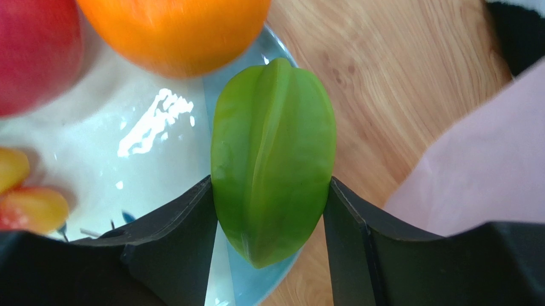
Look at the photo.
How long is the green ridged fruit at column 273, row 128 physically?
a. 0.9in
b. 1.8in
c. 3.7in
c
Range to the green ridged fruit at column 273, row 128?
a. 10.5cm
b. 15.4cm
a
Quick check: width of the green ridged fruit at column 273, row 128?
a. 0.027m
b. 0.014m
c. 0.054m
c
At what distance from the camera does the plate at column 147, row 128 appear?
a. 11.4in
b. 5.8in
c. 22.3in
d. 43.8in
b
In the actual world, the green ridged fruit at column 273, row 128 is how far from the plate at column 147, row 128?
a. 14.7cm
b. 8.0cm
b
